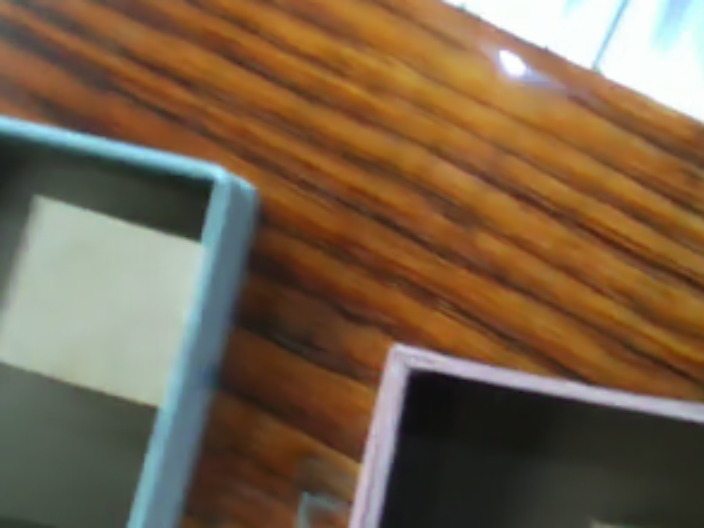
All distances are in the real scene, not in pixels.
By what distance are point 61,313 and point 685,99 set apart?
25.8 cm

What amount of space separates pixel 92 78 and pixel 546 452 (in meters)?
0.236

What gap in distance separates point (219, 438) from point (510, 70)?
0.190m

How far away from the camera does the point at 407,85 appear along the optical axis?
44.7cm

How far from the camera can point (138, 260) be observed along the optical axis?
0.379 m

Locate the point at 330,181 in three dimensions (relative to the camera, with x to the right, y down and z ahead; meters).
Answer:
(-0.009, -0.034, 0.445)

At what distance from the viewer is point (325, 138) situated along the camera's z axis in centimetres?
44.7

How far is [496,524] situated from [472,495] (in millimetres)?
15

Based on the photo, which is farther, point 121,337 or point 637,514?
point 637,514

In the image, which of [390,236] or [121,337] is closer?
[121,337]

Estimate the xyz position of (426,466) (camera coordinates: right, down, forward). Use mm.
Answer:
(29, 80, 425)

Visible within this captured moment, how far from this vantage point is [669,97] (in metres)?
0.442

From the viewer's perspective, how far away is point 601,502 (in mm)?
421

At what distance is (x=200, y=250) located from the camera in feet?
1.248

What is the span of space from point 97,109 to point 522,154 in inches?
6.79

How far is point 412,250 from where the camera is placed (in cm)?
44.1

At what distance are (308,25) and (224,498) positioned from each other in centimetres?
19.4

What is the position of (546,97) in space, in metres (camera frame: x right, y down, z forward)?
(0.080, -0.069, 0.444)

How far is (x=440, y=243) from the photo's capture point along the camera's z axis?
0.441 meters

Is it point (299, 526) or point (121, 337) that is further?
point (299, 526)

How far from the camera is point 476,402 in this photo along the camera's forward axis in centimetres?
42.6
